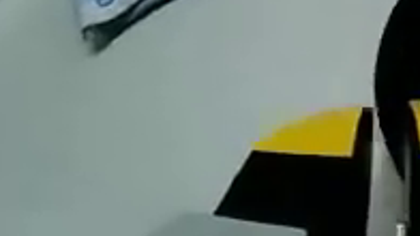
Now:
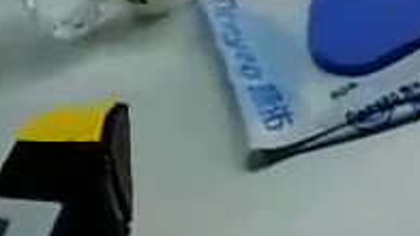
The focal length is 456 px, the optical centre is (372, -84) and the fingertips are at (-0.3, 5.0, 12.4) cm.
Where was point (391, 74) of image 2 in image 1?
out of view
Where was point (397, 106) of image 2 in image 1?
out of view
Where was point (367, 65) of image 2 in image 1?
out of view
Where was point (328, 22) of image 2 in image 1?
out of view
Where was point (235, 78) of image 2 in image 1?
out of view
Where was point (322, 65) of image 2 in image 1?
out of view
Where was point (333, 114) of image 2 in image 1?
out of view
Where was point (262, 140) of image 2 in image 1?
[92, 17]
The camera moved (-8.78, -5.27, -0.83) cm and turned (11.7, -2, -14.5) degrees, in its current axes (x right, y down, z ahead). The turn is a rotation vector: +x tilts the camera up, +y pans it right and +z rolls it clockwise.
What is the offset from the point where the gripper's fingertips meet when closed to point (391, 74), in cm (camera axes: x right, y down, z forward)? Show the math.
Match in image 1: out of view, so can't triangulate
Estimated depth ≈ 22.2 cm
Right of the camera ≈ 0.9 cm
Down from the camera ≈ 8.0 cm
From the fingertips = (right, down, depth) − fingertips = (0.9, 8.0, 22.2) − (-0.3, 5.0, 12.4) = (1.2, 3.0, 9.8) cm
Between the fingers? no
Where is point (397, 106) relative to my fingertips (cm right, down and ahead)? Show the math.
Match in image 1: out of view, so can't triangulate
Estimated depth ≈ 20.5 cm
Right of the camera ≈ 1.2 cm
Down from the camera ≈ 9.1 cm
From the fingertips = (right, down, depth) − fingertips = (1.2, 9.1, 20.5) − (-0.3, 5.0, 12.4) = (1.5, 4.1, 8.1) cm
Between the fingers? no
